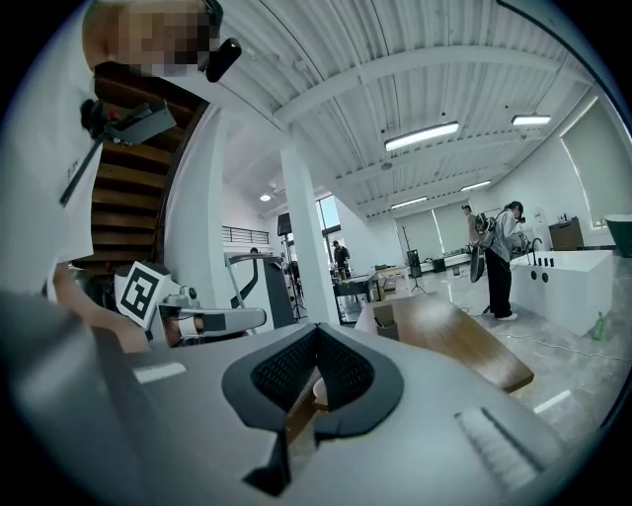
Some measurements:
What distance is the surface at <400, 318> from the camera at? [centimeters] Looks like 74.4 centimeters.
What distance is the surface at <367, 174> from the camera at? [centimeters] Looks like 270.3 centimeters.
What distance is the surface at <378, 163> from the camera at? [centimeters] Looks like 258.9 centimeters.
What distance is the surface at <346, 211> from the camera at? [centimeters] Looks like 563.3 centimeters.
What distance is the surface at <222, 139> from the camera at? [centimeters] Looks like 90.3 centimeters.
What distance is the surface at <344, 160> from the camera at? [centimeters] Looks like 249.4 centimeters.
